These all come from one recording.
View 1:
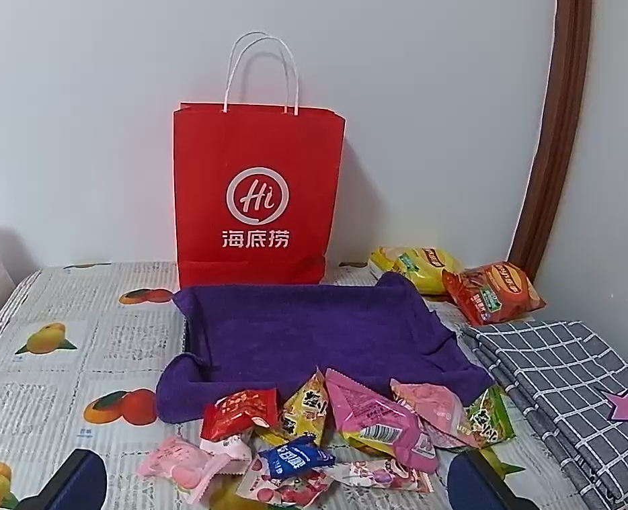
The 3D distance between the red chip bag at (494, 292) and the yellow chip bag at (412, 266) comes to 6 inches.
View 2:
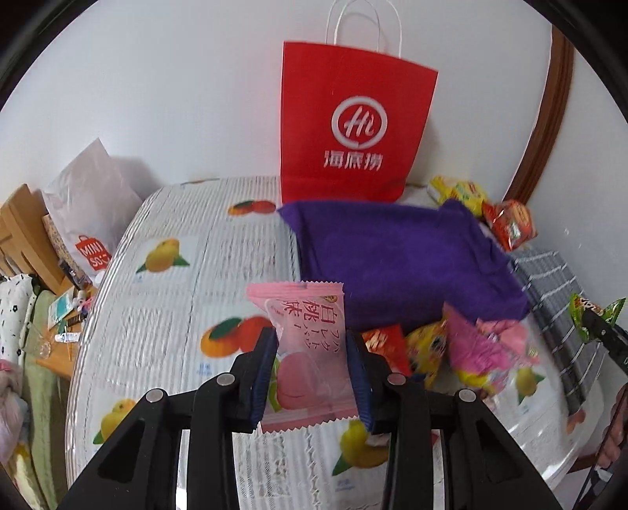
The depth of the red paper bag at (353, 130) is 12 inches.
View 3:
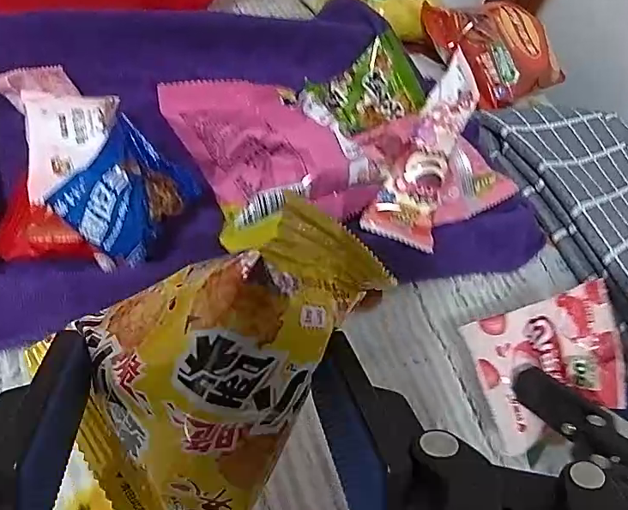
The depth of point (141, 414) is 4 inches.
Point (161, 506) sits 4 inches from the camera.
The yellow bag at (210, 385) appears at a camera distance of 3 inches.
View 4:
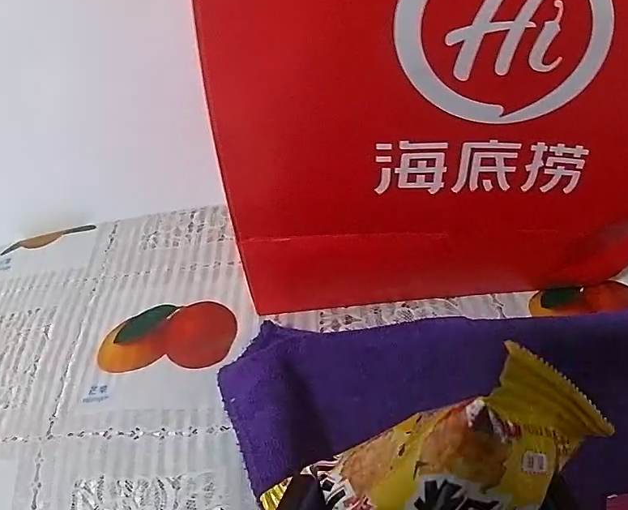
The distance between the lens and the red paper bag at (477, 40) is 6 inches.
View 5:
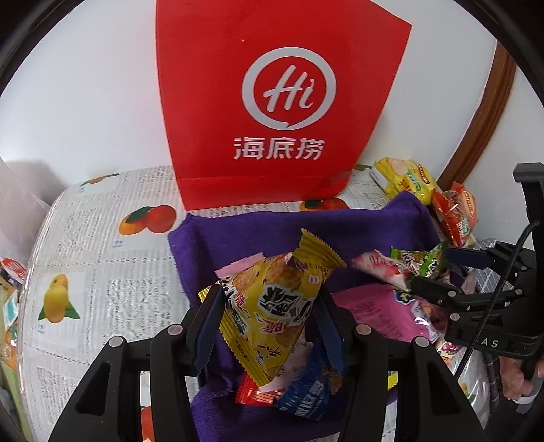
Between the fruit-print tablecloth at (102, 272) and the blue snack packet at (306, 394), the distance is 9 inches.
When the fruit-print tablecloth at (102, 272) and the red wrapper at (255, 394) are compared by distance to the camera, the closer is the red wrapper.
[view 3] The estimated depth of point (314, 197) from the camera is 10 inches.
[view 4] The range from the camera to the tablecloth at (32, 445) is 8 inches.
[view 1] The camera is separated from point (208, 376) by 17 inches.
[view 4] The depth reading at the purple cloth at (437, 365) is 8 inches.
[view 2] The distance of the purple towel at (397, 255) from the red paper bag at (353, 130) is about 8 inches.
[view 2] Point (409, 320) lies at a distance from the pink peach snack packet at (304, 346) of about 6 inches.
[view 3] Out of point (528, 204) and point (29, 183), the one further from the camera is point (528, 204).
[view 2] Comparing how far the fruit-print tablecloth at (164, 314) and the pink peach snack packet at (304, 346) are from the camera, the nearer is the pink peach snack packet.
